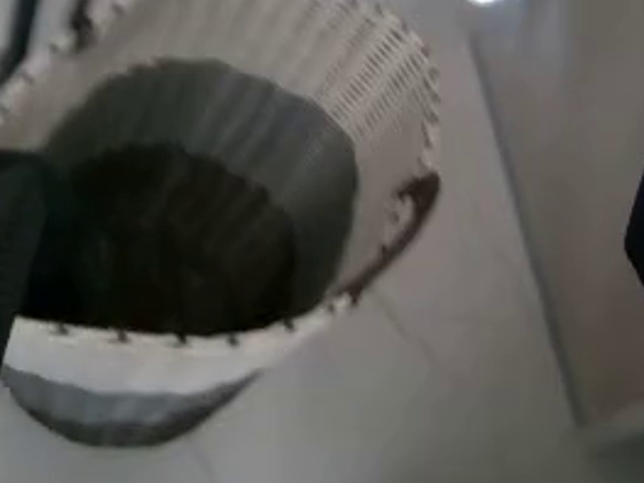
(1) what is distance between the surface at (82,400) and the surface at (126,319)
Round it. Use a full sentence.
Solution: The surface at (82,400) and the surface at (126,319) are 13 inches apart.
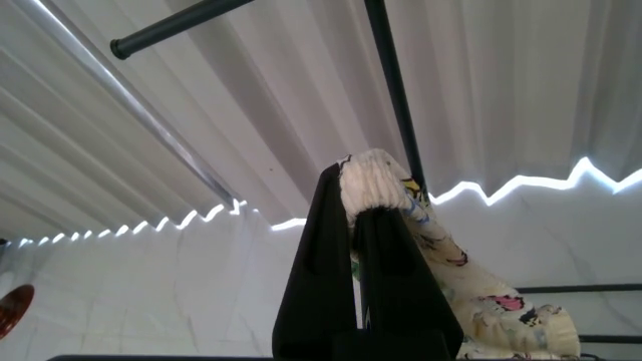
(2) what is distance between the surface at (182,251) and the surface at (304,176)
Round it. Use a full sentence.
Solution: The surface at (182,251) and the surface at (304,176) are 32 inches apart.
